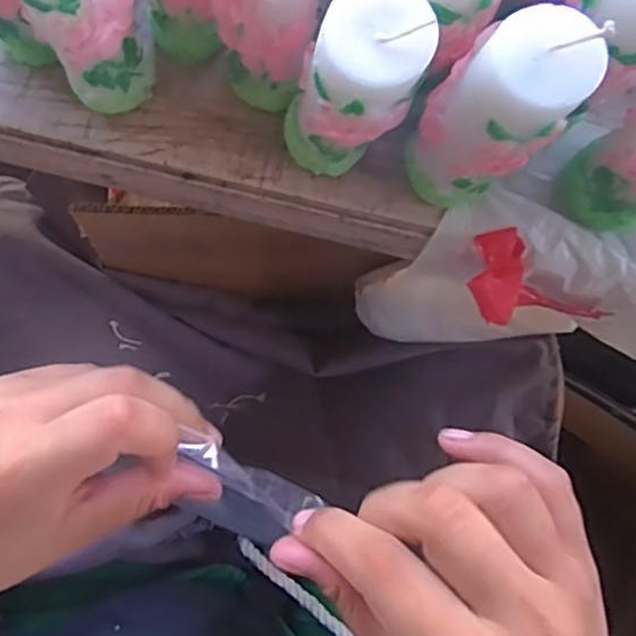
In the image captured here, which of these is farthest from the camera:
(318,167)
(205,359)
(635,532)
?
(635,532)

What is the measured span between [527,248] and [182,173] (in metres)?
0.166

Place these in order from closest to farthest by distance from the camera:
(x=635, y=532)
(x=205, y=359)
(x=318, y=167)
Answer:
(x=318, y=167) → (x=205, y=359) → (x=635, y=532)

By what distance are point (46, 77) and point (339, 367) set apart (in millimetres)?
294

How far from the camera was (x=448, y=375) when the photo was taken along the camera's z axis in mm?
479

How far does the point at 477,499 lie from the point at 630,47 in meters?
0.162

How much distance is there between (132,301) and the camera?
1.576 feet

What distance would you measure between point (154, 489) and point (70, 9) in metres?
0.182

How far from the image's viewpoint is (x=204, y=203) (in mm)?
320

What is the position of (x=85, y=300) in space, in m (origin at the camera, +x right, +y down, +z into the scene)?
(-0.175, -0.013, 0.462)

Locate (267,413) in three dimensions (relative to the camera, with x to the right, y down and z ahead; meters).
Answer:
(-0.045, 0.079, 0.551)

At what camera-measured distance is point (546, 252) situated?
31.0 cm

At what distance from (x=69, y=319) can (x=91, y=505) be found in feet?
0.841

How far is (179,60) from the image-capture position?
0.299m

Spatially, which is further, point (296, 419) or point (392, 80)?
point (296, 419)

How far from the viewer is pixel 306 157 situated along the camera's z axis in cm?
28.8

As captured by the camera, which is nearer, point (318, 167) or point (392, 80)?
point (392, 80)

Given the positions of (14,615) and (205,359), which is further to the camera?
(205,359)

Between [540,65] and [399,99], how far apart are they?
0.045m

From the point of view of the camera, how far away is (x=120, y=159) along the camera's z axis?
30.1 centimetres

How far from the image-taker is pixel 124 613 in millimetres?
412

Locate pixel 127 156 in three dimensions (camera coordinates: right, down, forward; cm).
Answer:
(-9.3, -7.9, 29.9)

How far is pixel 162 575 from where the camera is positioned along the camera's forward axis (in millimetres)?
448
